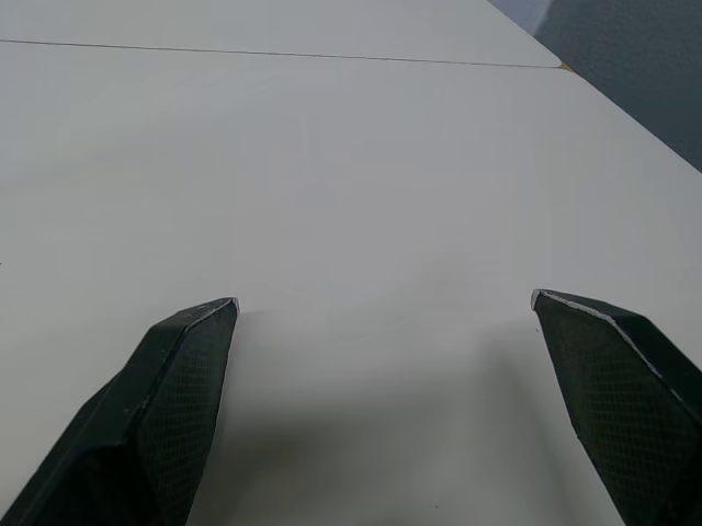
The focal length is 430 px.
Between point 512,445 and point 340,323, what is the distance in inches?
2.01

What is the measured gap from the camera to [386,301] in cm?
12.4

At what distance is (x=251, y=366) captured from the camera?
103 millimetres

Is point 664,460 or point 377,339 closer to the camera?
point 664,460

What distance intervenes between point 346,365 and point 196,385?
0.04 metres

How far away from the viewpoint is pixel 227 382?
99mm

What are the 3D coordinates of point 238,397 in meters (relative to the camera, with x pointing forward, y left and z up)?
(0.097, 0.025, -0.030)

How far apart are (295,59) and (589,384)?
0.21 m

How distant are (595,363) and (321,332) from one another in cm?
6.3

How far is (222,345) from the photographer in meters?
0.09

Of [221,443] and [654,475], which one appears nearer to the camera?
[654,475]

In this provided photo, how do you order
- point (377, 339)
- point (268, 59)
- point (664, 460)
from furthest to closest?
1. point (268, 59)
2. point (377, 339)
3. point (664, 460)

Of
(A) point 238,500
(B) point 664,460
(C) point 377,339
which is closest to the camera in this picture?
(B) point 664,460

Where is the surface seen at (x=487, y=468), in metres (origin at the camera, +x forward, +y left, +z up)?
(0.096, -0.032, -0.046)

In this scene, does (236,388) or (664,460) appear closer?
(664,460)

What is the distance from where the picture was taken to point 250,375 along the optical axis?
0.334 feet

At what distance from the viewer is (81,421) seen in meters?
0.06

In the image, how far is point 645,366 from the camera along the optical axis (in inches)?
2.50

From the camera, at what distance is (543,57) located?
29.5 cm

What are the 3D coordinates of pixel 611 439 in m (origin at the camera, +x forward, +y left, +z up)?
(0.071, -0.044, -0.030)

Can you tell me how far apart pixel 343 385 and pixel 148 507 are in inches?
2.07

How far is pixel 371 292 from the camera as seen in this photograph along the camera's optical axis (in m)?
0.12

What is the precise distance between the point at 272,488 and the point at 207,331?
3.5 centimetres
